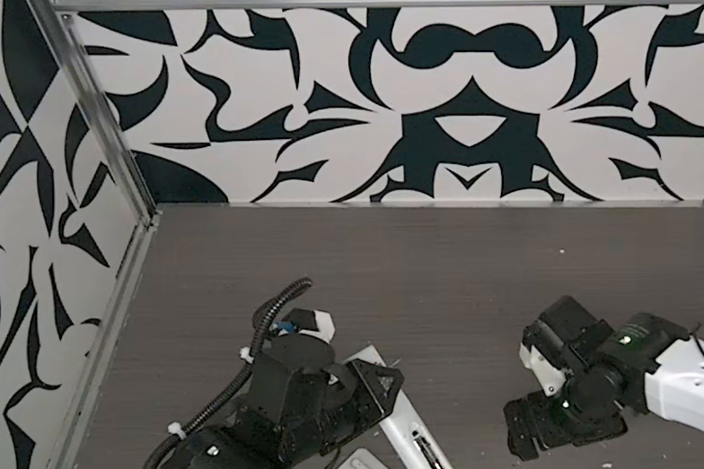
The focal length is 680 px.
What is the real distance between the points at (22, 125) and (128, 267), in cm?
34.2
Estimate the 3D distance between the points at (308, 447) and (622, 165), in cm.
82.3
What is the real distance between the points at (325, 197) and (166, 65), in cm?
35.1
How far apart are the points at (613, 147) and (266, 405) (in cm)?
82.7
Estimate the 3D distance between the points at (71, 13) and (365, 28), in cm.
41.9
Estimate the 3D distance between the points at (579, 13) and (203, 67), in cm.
58.0
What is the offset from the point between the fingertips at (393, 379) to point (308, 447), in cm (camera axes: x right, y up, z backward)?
-6.7, -3.8, 15.9
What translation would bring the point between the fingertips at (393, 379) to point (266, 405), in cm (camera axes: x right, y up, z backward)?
-9.3, 1.0, 21.0
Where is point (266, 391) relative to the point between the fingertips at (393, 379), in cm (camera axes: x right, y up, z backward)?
-9.2, 2.3, 21.2
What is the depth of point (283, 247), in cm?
121.8
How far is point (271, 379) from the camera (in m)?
0.563
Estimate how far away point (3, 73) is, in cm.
89.0
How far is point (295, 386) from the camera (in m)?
0.576
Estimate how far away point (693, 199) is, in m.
1.278
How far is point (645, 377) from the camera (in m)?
0.581
